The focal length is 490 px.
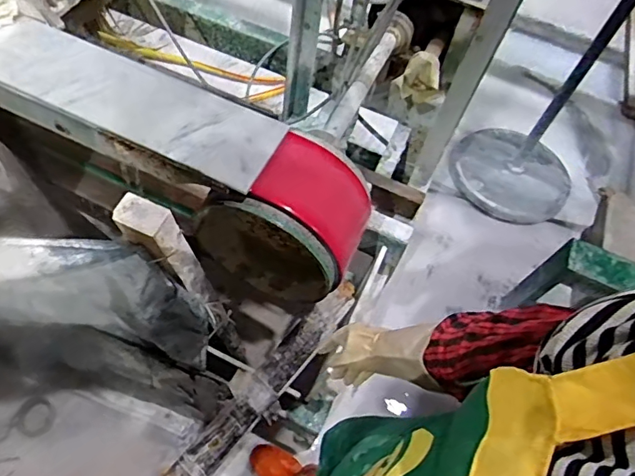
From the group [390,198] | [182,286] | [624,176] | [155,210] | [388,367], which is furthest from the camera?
[624,176]

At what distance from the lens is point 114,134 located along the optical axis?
2.409 feet

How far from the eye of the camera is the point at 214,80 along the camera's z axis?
5.924 ft

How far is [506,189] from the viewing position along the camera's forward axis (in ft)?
5.547

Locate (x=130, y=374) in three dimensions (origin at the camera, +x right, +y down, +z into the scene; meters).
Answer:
(-0.454, 0.330, 1.170)

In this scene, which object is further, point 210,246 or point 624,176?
point 624,176

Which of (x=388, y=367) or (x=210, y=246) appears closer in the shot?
(x=388, y=367)

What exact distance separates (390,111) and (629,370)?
1.184m

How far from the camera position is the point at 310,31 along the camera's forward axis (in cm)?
109.2

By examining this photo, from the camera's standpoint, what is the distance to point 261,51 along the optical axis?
135.7cm

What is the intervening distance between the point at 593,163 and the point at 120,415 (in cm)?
175.6

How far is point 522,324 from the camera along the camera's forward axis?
1.328 feet

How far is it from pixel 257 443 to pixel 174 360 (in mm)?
331

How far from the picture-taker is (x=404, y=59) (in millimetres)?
1203

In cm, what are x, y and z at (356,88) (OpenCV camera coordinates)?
(7.9, -30.6, 101.8)

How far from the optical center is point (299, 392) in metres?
1.065

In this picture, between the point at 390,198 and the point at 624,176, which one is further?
the point at 624,176

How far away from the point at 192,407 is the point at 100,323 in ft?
1.051

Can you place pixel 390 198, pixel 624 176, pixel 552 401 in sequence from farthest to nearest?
pixel 624 176, pixel 390 198, pixel 552 401

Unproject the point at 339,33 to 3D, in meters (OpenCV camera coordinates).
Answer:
(0.053, -0.519, 1.256)

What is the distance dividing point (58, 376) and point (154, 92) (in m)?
0.848

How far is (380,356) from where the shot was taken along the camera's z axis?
60.5cm

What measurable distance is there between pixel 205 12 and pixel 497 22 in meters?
0.800
